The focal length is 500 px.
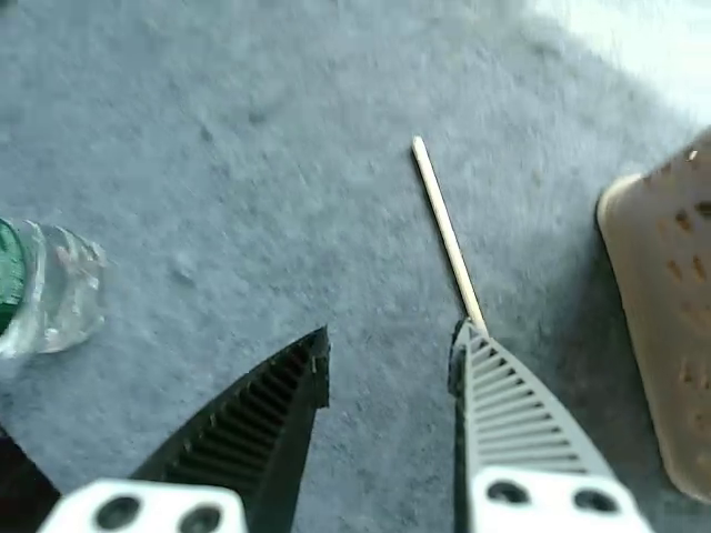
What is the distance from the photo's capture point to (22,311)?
0.193 m

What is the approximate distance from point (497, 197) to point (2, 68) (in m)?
0.288

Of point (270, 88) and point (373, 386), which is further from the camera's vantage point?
point (270, 88)

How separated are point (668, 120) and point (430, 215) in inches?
4.44

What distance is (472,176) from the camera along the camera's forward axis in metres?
0.234

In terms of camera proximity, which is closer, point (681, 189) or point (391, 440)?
point (681, 189)

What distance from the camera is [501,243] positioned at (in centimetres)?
22.7

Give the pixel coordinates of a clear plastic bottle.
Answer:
[44, 289]

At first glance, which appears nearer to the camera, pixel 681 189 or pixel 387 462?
pixel 681 189

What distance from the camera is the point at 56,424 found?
0.250 m

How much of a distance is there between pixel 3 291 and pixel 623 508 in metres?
0.201

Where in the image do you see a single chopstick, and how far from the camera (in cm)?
(444, 228), 23.2 cm

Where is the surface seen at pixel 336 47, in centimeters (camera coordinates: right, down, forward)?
(-1.0, -11.2, 25.7)

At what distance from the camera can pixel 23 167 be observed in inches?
10.82

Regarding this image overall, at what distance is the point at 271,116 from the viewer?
256 millimetres

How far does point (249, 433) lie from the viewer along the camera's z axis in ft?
0.310

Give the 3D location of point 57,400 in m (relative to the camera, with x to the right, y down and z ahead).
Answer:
(-0.149, 0.067, 0.251)

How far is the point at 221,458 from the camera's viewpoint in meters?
0.088

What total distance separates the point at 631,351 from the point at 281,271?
0.159 meters
